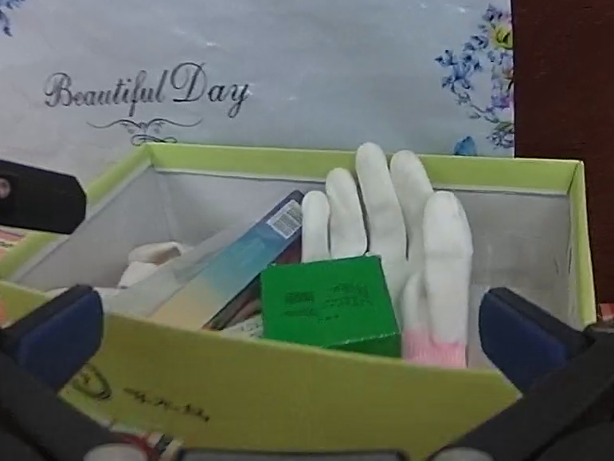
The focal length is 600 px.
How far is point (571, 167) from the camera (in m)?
0.295
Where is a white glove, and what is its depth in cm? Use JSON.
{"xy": [398, 219], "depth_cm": 31.7}
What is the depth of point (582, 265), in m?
0.221
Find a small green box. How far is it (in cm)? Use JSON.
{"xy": [326, 303], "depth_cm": 27.4}
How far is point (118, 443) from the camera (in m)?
0.060
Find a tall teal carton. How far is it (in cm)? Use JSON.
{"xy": [238, 267], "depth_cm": 30.5}
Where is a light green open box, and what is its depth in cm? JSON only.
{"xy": [287, 387], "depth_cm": 21.6}
